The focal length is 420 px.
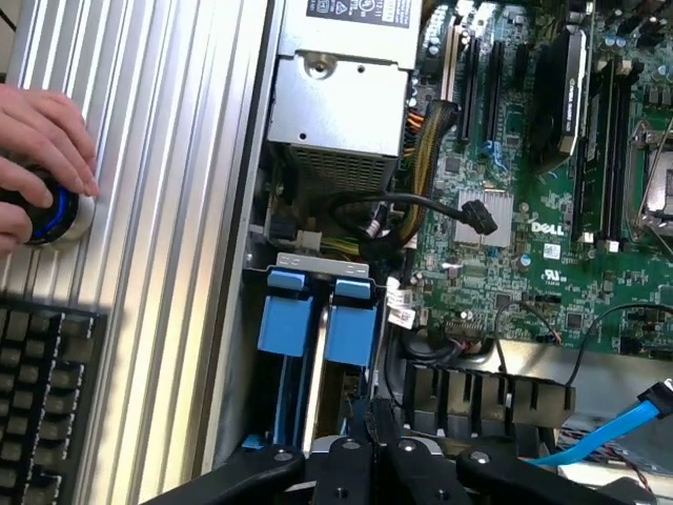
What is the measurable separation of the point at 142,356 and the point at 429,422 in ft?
0.81

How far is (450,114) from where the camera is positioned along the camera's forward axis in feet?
0.88

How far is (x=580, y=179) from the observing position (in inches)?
13.16

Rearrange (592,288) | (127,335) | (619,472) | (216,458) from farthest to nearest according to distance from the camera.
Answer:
(127,335) > (592,288) > (619,472) > (216,458)

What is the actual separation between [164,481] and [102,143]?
301 mm

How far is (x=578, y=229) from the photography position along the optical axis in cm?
32.8

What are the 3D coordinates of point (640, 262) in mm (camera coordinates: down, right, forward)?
(4, 249, 334)

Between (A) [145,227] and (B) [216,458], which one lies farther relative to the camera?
(A) [145,227]

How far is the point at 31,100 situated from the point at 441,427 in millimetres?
376

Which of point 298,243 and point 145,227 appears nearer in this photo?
point 298,243

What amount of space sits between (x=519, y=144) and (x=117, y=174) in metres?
0.35

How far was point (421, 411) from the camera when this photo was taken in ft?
0.82

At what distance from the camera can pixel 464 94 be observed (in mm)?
344

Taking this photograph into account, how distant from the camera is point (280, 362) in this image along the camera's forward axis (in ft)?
0.74

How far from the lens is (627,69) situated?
0.33 m

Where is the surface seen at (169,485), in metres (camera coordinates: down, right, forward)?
(0.191, -0.139, 0.343)

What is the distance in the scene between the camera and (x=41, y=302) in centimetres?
35.7

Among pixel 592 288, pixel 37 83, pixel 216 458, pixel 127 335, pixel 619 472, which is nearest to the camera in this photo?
pixel 216 458

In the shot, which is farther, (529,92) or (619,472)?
(529,92)

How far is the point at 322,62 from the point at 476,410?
217mm

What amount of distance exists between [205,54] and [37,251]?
0.23m

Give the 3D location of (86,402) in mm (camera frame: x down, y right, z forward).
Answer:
(119, -205, 337)

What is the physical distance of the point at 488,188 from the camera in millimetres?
341
